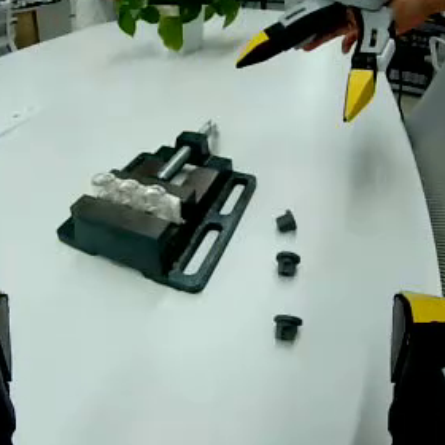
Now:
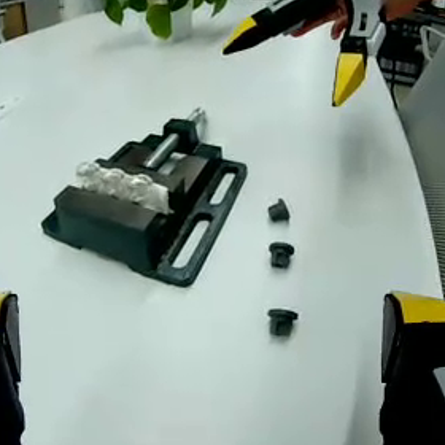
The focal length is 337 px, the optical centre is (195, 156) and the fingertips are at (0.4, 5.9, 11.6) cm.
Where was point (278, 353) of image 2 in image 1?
[283, 358]
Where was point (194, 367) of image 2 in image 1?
[202, 370]
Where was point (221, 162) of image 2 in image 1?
[231, 174]
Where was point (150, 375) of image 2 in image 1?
[159, 377]
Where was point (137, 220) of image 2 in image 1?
[150, 228]
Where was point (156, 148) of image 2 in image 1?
[169, 160]
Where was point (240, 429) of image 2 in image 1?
[245, 430]
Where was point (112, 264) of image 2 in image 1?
[124, 271]
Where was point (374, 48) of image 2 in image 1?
[384, 63]
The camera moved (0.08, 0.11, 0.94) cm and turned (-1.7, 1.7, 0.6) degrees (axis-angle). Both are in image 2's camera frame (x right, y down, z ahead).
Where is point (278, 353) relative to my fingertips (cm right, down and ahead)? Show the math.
In image 1: (283, 358)
Lens distortion: too large to triangulate
Depth ≈ 16.9 cm
Right of the camera ≈ 4.9 cm
Down from the camera ≈ 11.6 cm
From the fingertips = (right, down, depth) - fingertips = (4.9, 11.6, 16.9) - (0.4, 5.9, 11.6) = (4.5, 5.7, 5.3) cm
Between the fingers? no
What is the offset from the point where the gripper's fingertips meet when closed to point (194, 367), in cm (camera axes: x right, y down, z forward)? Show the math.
In image 1: (202, 370)
Lens distortion: too large to triangulate
Depth ≈ 16.4 cm
Right of the camera ≈ 0.0 cm
Down from the camera ≈ 12.0 cm
From the fingertips = (right, down, depth) - fingertips = (0.0, 12.0, 16.4) - (0.4, 5.9, 11.6) = (-0.4, 6.1, 4.8) cm
Between the fingers? no
